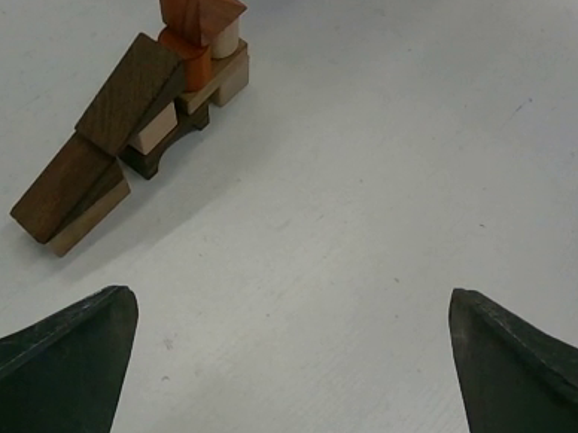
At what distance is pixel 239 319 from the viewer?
34.8 centimetres

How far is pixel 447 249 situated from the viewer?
14.93 inches

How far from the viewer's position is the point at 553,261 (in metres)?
0.382

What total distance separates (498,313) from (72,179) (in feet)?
0.874

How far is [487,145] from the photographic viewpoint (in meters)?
0.416

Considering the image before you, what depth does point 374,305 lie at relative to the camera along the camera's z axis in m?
0.359

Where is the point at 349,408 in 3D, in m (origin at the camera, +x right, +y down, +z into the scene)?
(0.035, 0.111, 0.332)

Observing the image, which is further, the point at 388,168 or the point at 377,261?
the point at 388,168

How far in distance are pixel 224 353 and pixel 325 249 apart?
0.091m

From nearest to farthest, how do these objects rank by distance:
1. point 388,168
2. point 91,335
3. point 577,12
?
1. point 91,335
2. point 388,168
3. point 577,12

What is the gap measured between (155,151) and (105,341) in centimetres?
24.7

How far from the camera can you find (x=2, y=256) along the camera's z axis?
353 mm

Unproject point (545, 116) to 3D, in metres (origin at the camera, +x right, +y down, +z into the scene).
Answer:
(0.193, -0.075, 0.432)

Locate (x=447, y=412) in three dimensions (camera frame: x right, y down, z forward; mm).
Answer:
(93, 115, 335)

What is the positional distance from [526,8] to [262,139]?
255 mm

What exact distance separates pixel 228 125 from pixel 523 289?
22.4 centimetres

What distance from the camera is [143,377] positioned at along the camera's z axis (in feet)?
1.083

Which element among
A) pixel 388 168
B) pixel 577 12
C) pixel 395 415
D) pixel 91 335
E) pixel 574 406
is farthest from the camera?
pixel 577 12

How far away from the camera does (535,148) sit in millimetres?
419

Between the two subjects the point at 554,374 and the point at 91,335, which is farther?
the point at 91,335

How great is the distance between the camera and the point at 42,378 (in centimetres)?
10.1

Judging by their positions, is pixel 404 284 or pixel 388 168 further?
pixel 388 168

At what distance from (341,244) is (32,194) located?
185 mm
